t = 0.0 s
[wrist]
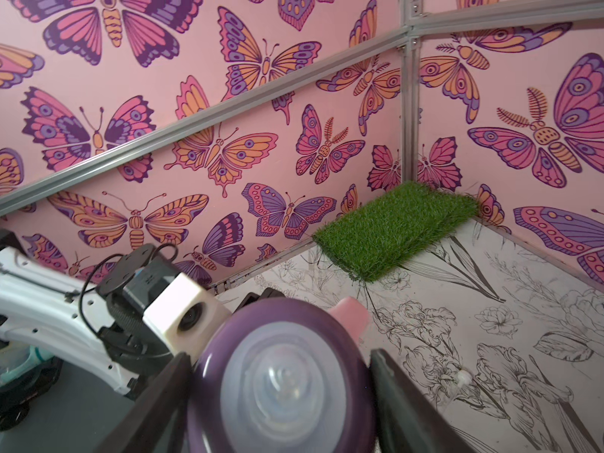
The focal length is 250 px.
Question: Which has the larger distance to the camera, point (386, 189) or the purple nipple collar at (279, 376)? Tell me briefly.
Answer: Point (386, 189).

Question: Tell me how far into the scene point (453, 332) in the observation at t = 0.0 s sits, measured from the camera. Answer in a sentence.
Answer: That's 0.483 meters.

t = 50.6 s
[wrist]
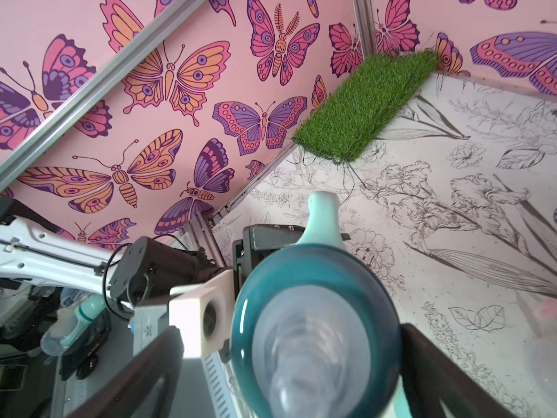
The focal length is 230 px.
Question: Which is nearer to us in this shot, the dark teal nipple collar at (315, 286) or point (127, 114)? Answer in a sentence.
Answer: The dark teal nipple collar at (315, 286) is closer to the camera.

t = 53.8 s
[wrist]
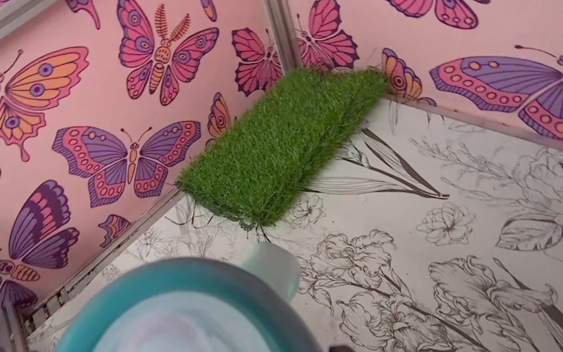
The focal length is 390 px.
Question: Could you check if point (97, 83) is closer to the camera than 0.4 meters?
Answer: nope

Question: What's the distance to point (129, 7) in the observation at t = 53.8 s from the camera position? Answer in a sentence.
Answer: It's 0.589 meters away.

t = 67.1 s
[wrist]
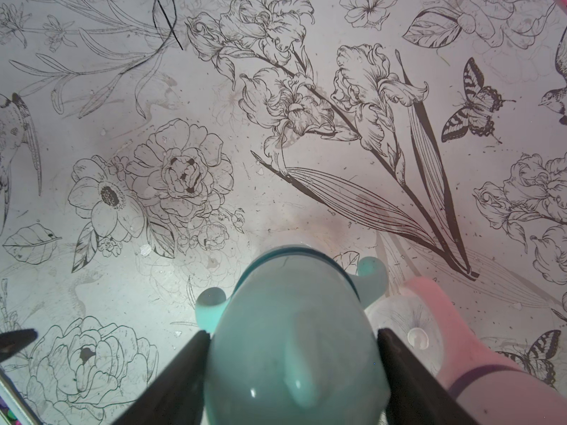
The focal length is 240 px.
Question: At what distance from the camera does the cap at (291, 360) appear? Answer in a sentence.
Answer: The depth is 0.064 meters.

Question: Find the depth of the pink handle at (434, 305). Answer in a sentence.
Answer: The depth is 0.151 meters.

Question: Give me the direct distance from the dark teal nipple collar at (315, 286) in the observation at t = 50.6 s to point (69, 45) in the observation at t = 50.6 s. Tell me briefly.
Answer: About 0.607 meters, straight-line.

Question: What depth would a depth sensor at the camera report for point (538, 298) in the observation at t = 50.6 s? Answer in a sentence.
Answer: That's 0.314 meters.

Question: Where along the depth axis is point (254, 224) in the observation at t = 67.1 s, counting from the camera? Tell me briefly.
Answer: Looks like 0.259 meters.

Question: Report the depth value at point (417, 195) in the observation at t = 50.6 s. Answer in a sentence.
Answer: It's 0.459 meters away.

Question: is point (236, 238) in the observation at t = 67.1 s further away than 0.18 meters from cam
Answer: yep

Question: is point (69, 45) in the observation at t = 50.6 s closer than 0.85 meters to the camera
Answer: yep

